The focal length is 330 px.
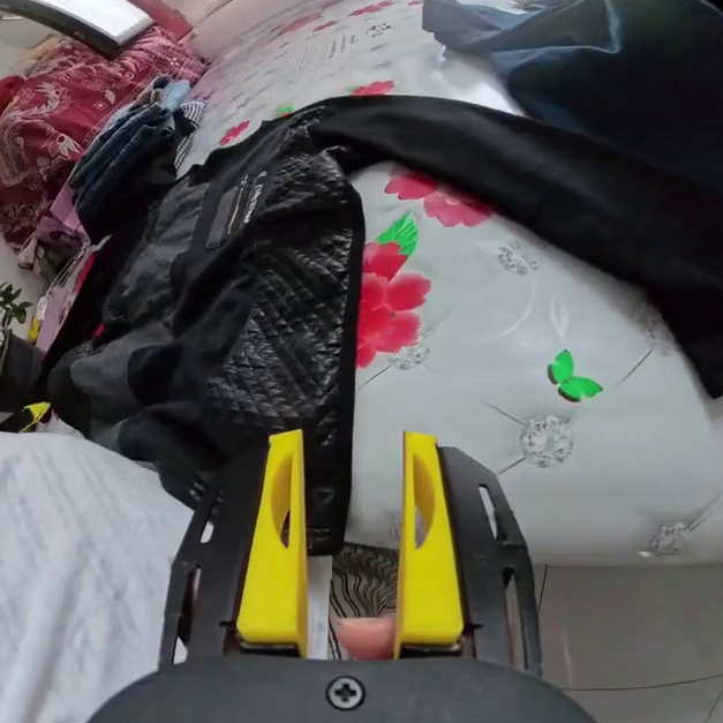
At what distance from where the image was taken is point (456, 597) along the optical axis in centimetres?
5.5

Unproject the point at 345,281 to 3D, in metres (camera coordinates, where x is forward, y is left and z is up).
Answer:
(0.308, 0.014, 0.076)

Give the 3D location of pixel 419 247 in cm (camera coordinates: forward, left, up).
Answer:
(30.1, -5.4, 10.8)

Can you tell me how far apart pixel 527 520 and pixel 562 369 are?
0.108 metres

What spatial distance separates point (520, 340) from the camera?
0.763 feet

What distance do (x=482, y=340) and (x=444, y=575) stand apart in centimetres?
20.8

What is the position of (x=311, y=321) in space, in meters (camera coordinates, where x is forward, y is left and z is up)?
(0.304, 0.046, 0.039)

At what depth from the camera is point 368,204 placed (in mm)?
347

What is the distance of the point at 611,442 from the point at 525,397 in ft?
0.227

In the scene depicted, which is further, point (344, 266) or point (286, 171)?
point (286, 171)

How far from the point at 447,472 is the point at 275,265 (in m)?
0.319

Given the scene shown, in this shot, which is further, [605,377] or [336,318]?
[336,318]

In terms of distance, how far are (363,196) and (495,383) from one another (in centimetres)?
25.5

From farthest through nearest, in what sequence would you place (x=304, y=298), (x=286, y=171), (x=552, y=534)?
(x=286, y=171) > (x=304, y=298) > (x=552, y=534)

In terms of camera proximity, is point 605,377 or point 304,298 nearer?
point 605,377

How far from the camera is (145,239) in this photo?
55.2cm

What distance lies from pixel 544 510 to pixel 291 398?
0.216 m

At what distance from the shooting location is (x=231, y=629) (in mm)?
47

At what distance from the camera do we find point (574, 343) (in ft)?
0.706

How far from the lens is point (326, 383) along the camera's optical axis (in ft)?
0.883

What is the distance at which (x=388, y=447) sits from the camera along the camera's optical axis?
24.1 cm

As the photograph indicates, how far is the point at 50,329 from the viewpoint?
81.1 centimetres

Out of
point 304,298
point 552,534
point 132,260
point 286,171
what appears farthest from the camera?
point 132,260
